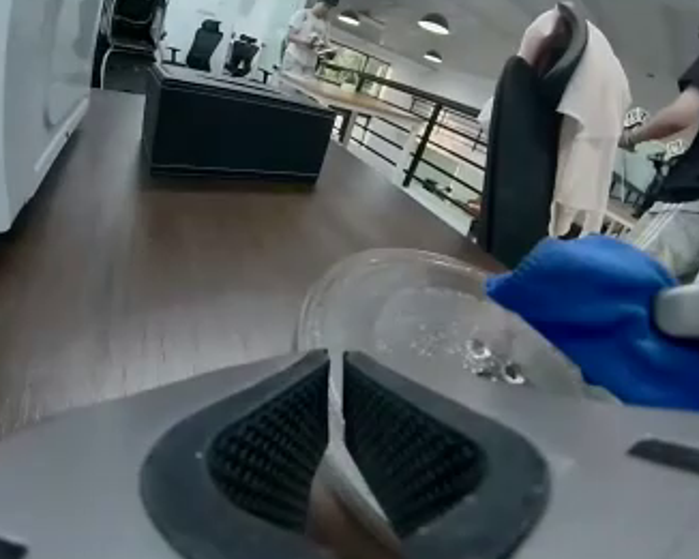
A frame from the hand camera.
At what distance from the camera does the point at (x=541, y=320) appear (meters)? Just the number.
0.159

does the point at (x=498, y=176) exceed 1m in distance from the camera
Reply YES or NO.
NO

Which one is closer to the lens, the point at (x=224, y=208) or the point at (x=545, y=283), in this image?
point at (x=545, y=283)

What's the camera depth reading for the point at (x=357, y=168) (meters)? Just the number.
0.515

